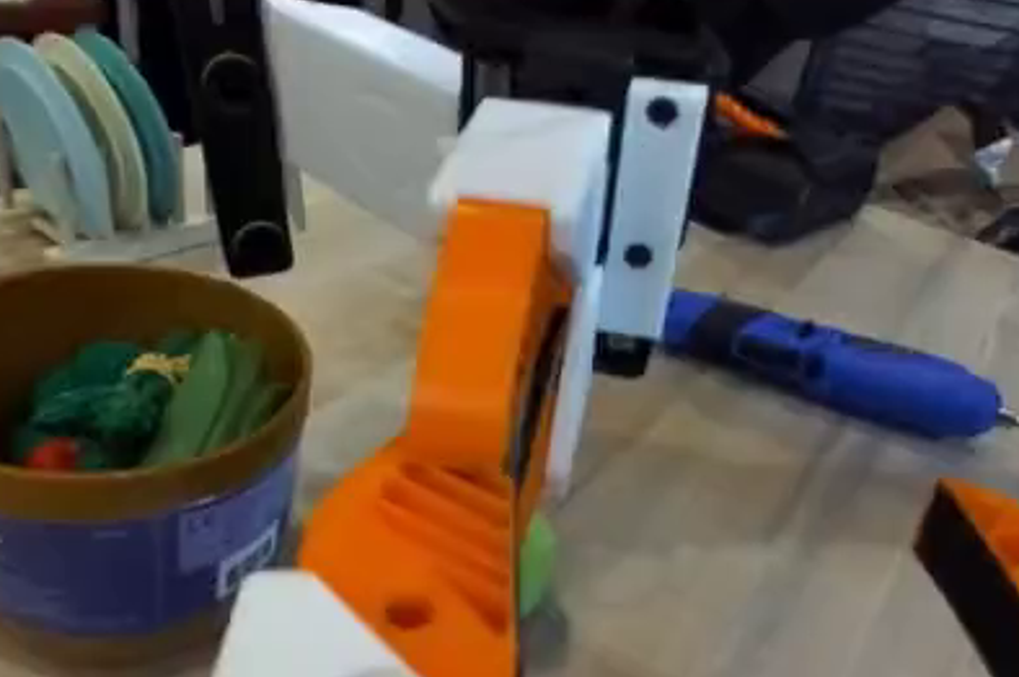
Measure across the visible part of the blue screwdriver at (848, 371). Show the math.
Actual span ≈ 4.4 cm
Opposite edges: (839, 409), (858, 337)
Span in the image = √((858 - 839)² + (409 - 337)²) = 74 px
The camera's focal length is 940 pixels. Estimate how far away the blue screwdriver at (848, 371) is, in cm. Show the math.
Distance from the camera = focal length × actual span / span in the image = 940 × 4.4 / 74 = 55.9 cm
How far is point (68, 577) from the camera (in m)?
0.29
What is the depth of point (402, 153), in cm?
28.9
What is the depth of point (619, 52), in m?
0.23
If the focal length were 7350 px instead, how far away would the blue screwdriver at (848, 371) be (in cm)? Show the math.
Distance from the camera = focal length × actual span / span in the image = 7350 × 4.4 / 74 = 437.0 cm
